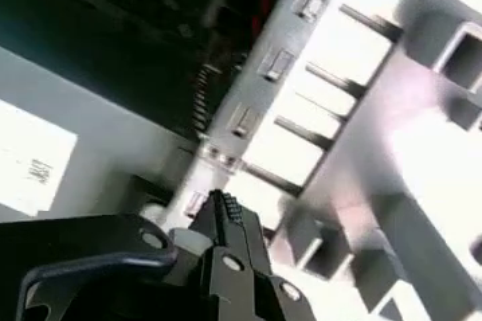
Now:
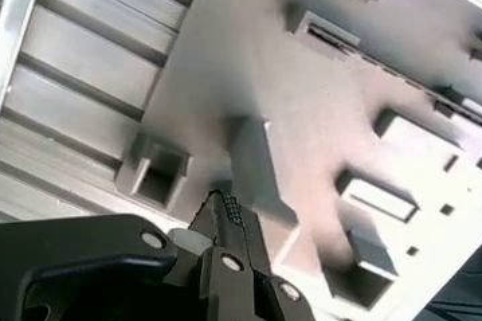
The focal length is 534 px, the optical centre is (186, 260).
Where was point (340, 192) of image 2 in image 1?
[480, 262]
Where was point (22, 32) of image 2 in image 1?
hidden
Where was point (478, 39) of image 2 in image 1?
out of view
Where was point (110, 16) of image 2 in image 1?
[286, 106]
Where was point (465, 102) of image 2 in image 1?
out of view
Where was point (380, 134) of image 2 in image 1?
out of view
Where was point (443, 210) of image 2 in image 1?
out of view
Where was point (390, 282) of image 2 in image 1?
out of view
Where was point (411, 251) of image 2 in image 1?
out of view
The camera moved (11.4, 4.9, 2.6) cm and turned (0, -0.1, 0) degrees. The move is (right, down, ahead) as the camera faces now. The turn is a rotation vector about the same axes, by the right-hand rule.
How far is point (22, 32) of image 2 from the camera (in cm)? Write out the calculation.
Same point in image 1: hidden, so can't triangulate
Estimated depth ≈ 32.9 cm
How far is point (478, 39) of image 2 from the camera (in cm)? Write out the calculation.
Same point in image 1: out of view, so can't triangulate
Estimated depth ≈ 31.9 cm
